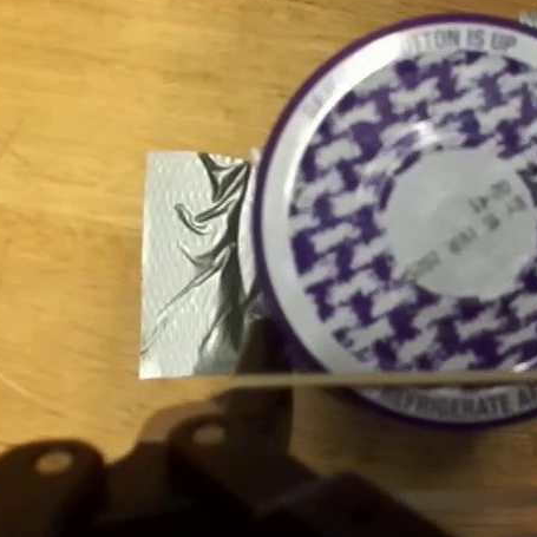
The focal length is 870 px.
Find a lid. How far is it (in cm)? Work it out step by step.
Position in the image: (463, 185)
Endpoints: (461, 15), (461, 369)
Apparent size = 369 − 15 = 354 px
Real size ≈ 5.4 cm
Distance from the camera = focal length × real size ÷ apparent size = 870 × 5.4 ÷ 354 = 13.3 cm
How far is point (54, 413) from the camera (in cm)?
26.4
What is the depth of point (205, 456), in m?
0.108
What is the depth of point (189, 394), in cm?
26.4
